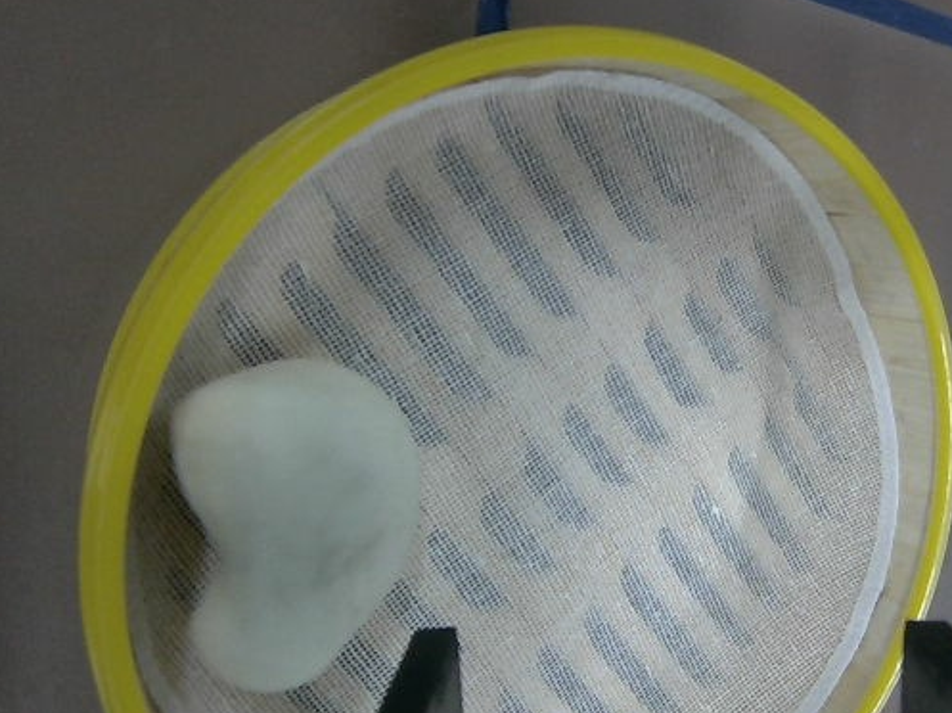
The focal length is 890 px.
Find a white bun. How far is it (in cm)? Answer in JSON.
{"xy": [295, 524], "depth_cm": 19.4}
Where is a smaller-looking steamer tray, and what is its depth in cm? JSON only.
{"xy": [931, 437], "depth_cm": 26.4}
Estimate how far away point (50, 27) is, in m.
0.191
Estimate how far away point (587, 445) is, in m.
0.250
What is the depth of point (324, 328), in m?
0.210
